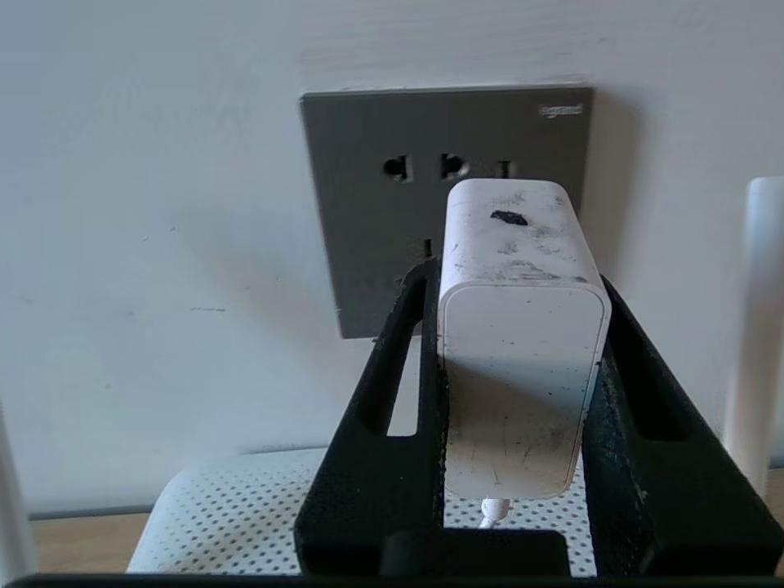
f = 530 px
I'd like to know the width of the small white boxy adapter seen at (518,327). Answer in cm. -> 3.0 cm
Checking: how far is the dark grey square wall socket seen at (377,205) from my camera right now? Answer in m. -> 0.189 m
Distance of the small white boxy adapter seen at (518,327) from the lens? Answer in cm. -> 9.5 cm
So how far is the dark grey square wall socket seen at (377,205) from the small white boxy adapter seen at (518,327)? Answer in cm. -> 10.9 cm
